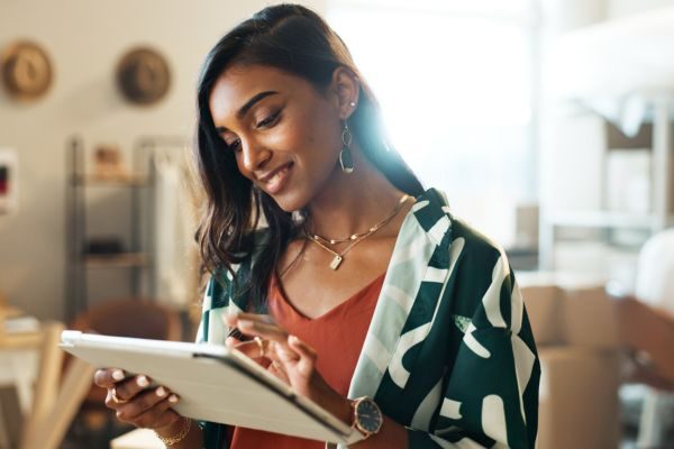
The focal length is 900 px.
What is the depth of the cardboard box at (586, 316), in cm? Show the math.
Opposite edges: (590, 287), (590, 345)
True size ≈ 25.3 cm
Size in pixels = 345 − 287 = 58 px
Distance = focal length × true size ÷ size in pixels = 900 × 25.3 ÷ 58 = 392.6 cm
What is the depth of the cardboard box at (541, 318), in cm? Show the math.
Opposite edges: (540, 285), (543, 345)
True size ≈ 25.3 cm
Size in pixels = √((543 − 540)² + (345 − 285)²) = 60 px
Distance = focal length × true size ÷ size in pixels = 900 × 25.3 ÷ 60 = 379.5 cm
